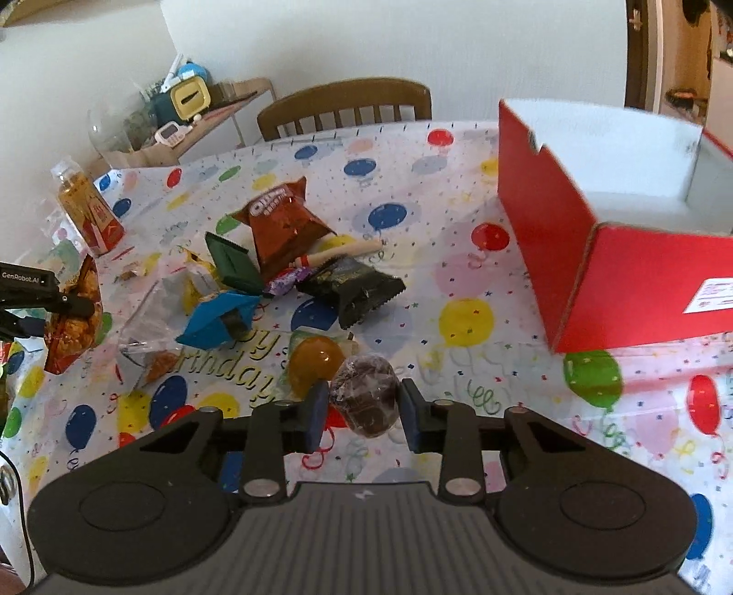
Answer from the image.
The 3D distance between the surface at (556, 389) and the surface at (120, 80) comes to 1.25 m.
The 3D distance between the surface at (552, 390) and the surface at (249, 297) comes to 0.21 m.
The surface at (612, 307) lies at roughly 0.16 m from the camera.
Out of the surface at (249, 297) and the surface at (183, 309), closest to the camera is the surface at (249, 297).
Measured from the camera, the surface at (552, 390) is 0.18 m away.
